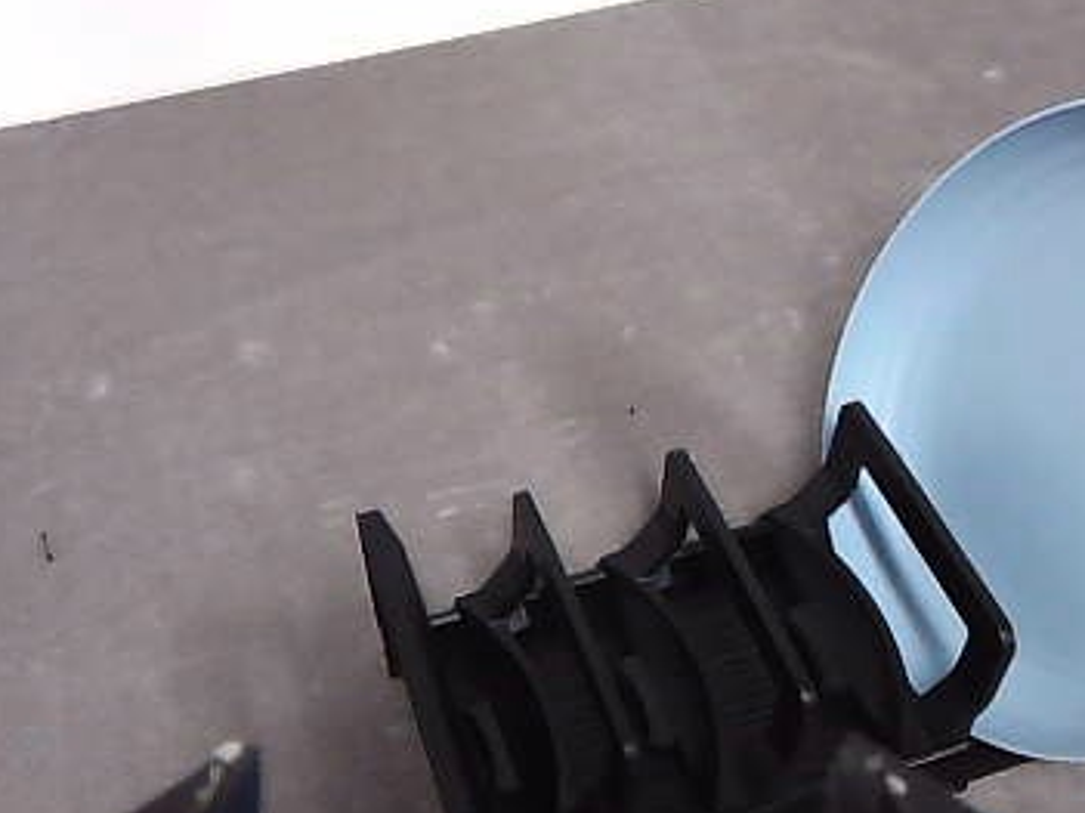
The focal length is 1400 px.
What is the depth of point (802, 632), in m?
0.489
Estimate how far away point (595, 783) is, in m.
0.447
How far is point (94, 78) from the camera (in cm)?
72.3
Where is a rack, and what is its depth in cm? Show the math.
Pixel: (681, 727)
Edges: (418, 734), (971, 568)
Apparent size = sqrt((971 - 418)^2 + (734 - 568)^2) = 577 px
Real size ≈ 17.7 cm
Distance from the camera = focal length * real size / apparent size = 1400 * 17.7 / 577 = 42.9 cm
